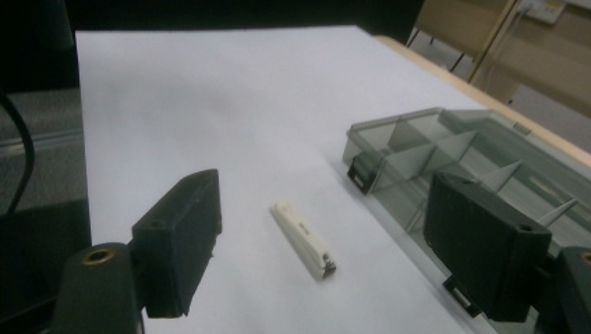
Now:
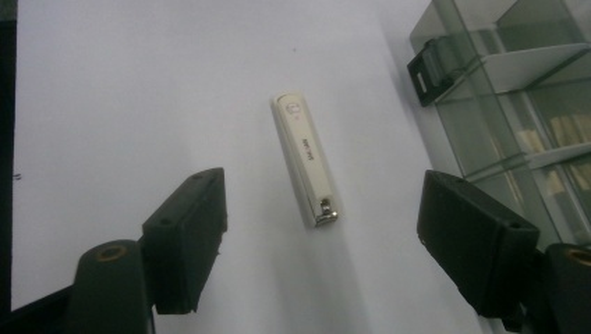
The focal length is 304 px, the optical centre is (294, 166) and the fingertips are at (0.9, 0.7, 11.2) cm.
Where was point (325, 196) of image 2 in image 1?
[325, 252]
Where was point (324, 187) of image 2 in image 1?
[322, 245]
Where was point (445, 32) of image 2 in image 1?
[361, 151]
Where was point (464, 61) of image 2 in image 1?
[377, 162]
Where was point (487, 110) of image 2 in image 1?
[405, 190]
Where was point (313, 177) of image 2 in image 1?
[313, 242]
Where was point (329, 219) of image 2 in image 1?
[331, 269]
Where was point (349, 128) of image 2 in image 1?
[324, 216]
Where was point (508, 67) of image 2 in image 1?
[401, 161]
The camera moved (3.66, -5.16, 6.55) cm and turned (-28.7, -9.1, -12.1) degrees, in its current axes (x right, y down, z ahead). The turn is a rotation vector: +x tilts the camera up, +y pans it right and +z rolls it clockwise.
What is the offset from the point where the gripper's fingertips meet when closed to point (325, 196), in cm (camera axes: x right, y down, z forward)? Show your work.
Match in image 1: (325, 252)
Lens distortion: small
Without the rotation = (325, 252) rotated by (28.7, 9.1, 12.1) degrees = (372, 107)
Parallax in y = 107 - 196 = -89 px
Pixels from centre = 107 - 166 = -59 px
Depth = (focal length * move down - pixels from centre * move ahead) / parallax = (304 * (-5.16) - (-59) * 6.55) / (-89) = (-1568.64 - (-386.45)) / (-89) = -1182.19 / (-89) = 13.3 cm
Right of the camera = (x - centre x) * depth / focal length = (325 - 294) * 13.3 / 304 = 1.4 cm
Down from the camera = (y - centre y) * depth / focal length = (196 - 166) * 13.3 / 304 = 1.3 cm
From the fingertips = (right, down, depth) - fingertips = (1.4, 1.3, 13.3) - (0.9, 0.7, 11.2) = (0.5, 0.6, 2.1) cm
If I closed now, would that point be between the fingertips? no
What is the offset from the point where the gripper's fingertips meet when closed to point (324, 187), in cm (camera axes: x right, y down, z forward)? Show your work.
Match in image 1: (322, 245)
Lens distortion: small
Without the rotation = (322, 245) rotated by (28.7, 9.1, 12.1) degrees = (371, 100)
Parallax in y = 100 - 187 = -87 px
Pixels from centre = 100 - 166 = -66 px
Depth = (focal length * move down - pixels from centre * move ahead) / parallax = (304 * (-5.16) - (-66) * 6.55) / (-87) = (-1568.64 - (-432.3)) / (-87) = -1136.34 / (-87) = 13.1 cm
Right of the camera = (x - centre x) * depth / focal length = (324 - 294) * 13.1 / 304 = 1.3 cm
Down from the camera = (y - centre y) * depth / focal length = (187 - 166) * 13.1 / 304 = 0.9 cm
From the fingertips = (right, down, depth) - fingertips = (1.3, 0.9, 13.1) - (0.9, 0.7, 11.2) = (0.4, 0.2, 1.9) cm
If I closed now, would that point be between the fingertips? no
